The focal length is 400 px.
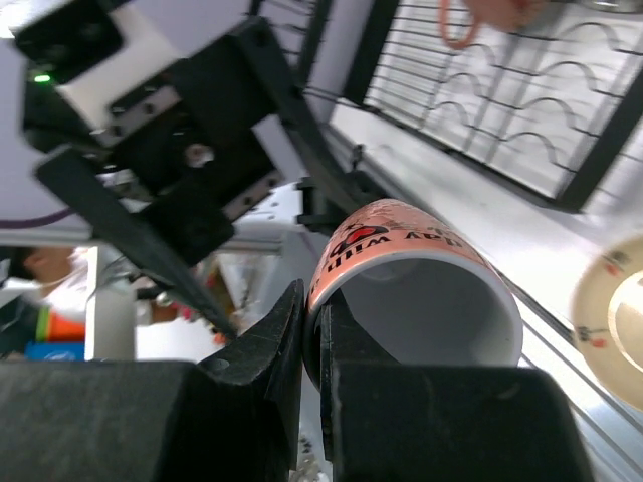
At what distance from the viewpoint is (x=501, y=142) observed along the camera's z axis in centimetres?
46.2

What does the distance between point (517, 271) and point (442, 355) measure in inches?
12.59

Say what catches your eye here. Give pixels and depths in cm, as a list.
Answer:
- mug (422, 291): 18.4 cm

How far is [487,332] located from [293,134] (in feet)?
0.46

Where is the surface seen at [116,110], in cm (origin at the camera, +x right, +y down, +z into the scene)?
(-11.0, -6.6, 20.2)

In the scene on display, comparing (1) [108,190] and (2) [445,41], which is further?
(2) [445,41]

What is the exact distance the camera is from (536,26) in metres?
0.43

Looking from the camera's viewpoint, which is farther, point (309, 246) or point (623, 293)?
point (309, 246)

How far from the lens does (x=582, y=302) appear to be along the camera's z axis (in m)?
0.37

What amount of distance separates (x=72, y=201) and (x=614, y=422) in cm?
44.7

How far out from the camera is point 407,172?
596mm

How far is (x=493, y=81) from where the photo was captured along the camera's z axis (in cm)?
47.5

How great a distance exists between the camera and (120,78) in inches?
7.74

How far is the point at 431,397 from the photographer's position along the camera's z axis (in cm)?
3.1

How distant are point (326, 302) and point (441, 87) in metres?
0.51

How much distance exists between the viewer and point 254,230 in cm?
91.0

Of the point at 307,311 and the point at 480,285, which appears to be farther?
the point at 480,285

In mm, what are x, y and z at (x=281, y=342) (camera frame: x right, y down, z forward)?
(-10, 23, 85)
